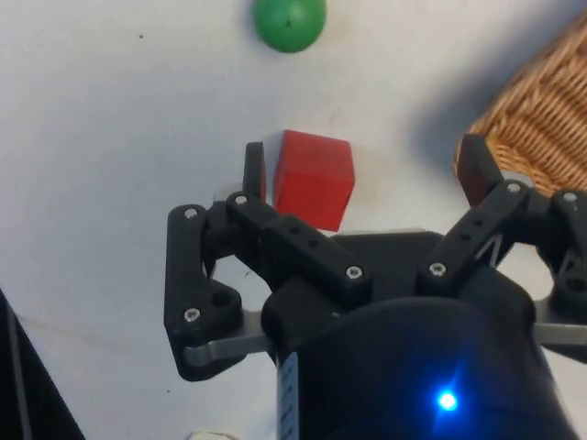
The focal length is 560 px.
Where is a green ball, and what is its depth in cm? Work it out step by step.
Location: (288, 25)
Endpoints: (255, 26), (323, 26)
Apparent size = 323 − 255 = 68 px
Real size ≈ 3.9 cm
Distance from the camera = focal length × real size / apparent size = 560 × 3.9 / 68 = 32.1 cm
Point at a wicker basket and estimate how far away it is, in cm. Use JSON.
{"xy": [535, 124], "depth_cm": 38.8}
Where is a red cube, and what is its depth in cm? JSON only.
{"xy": [315, 173], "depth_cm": 37.2}
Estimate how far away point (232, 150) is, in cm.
41.8
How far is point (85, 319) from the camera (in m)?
0.54
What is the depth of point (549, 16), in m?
0.35
